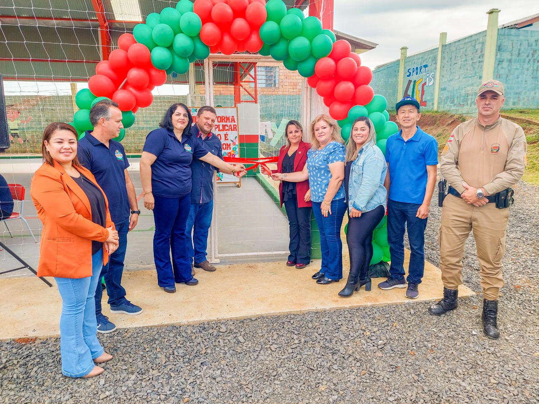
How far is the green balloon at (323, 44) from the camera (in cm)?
337.9
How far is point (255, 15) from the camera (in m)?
3.32
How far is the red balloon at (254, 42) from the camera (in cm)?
348.2
